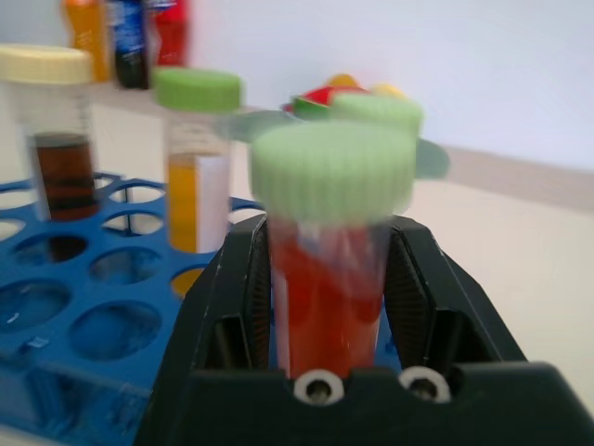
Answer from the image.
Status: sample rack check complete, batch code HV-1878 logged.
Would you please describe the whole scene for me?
A black gripper is in the foreground with a lidded clear tube of red contents between its jaws. To the left, a blue rack holds other lidded tubes, including one with dark brown contents and one with yellow-orange contents. Blurry bottles and some colourful items stand in the background on a pale surface, in front of a white wall.
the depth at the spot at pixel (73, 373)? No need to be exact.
11 cm
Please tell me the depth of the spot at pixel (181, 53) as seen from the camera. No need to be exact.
67 cm
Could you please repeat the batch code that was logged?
HV-1878
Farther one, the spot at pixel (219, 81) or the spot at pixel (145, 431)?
the spot at pixel (219, 81)
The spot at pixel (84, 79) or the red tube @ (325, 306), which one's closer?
the red tube @ (325, 306)
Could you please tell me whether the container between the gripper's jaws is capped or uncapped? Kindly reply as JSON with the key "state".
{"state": "capped"}
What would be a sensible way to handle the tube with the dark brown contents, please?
Grip gently and keep upright.
